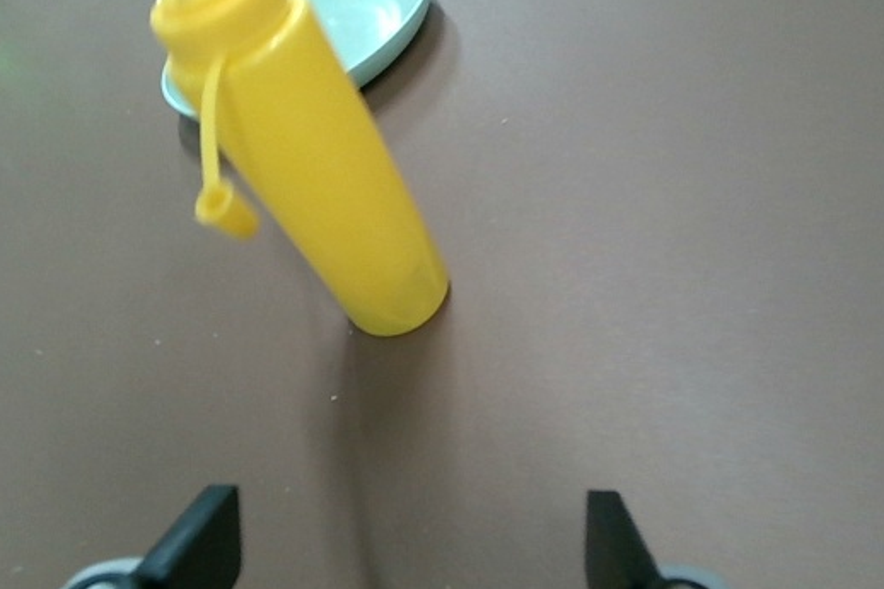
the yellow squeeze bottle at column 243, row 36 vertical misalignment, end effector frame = up by 11.9 cm
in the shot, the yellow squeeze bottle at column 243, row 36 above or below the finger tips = above
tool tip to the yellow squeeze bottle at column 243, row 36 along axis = 2.5 cm
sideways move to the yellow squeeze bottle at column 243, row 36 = left by 4.7 cm
